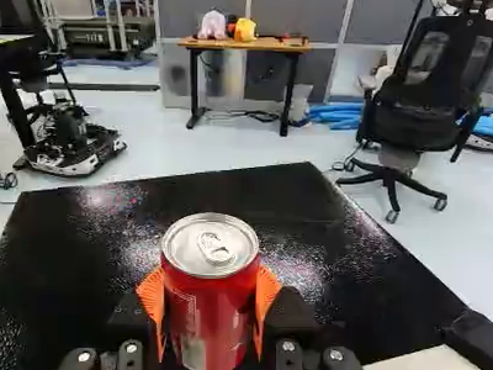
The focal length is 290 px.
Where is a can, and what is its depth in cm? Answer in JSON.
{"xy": [213, 332], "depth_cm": 17.3}
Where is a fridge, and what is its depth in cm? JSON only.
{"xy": [37, 350], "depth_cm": 24.0}
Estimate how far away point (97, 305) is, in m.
0.275
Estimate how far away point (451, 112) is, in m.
1.495
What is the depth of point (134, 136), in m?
2.622
